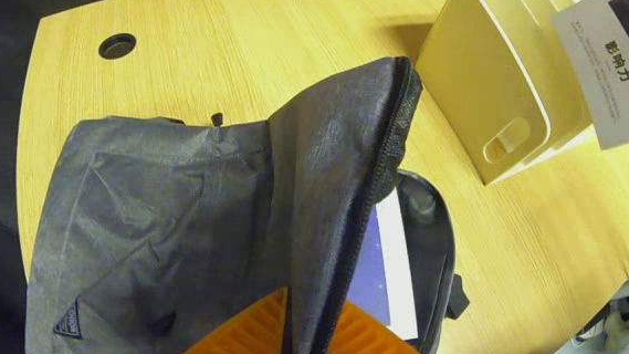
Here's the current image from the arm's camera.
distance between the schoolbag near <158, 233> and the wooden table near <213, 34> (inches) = 12.9
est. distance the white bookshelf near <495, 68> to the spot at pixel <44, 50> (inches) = 24.8
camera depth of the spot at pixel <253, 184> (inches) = 13.1
